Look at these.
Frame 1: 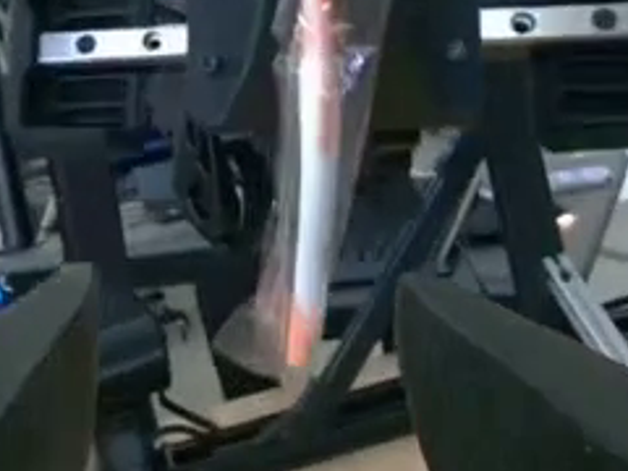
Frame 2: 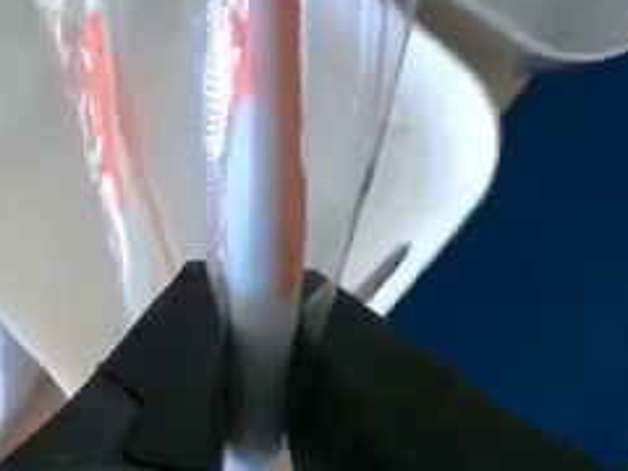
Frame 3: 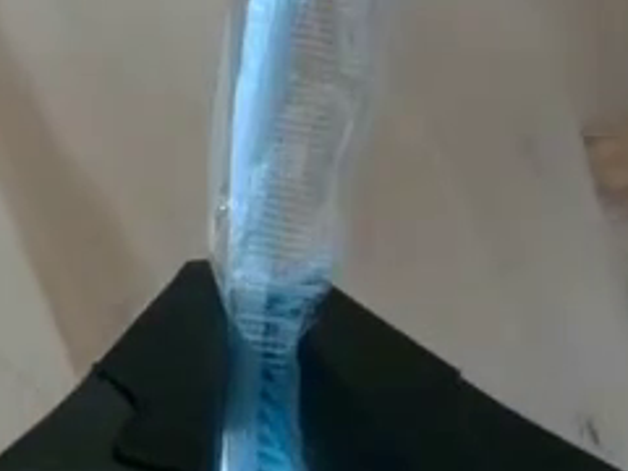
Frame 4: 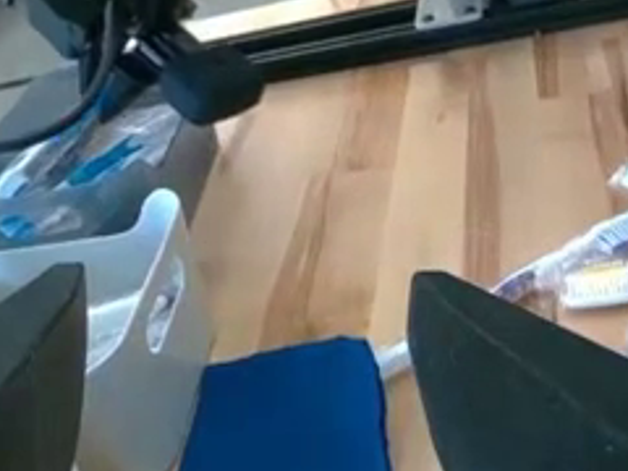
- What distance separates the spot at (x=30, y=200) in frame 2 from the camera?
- About 276 mm from the camera.
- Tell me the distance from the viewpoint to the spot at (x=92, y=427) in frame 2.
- I'd estimate 65 mm.
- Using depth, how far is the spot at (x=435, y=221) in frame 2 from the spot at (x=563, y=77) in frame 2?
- 106 mm or so.
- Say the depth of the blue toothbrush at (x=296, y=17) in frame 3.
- Around 94 mm.
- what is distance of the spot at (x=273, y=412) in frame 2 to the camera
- The camera is 94 mm from the spot at (x=273, y=412) in frame 2.
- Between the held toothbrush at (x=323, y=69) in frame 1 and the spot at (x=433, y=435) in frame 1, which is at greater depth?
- My answer is the held toothbrush at (x=323, y=69) in frame 1.
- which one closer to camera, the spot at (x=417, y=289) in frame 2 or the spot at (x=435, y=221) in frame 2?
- The spot at (x=435, y=221) in frame 2, it seems.
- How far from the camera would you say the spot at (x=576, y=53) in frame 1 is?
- It's about 237 mm away.
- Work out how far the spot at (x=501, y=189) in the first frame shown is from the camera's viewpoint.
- It's roughly 716 mm from the lens.
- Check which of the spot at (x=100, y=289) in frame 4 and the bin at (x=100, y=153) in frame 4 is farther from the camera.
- It's the bin at (x=100, y=153) in frame 4.
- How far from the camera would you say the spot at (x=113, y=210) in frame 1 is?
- I'd say 607 mm.
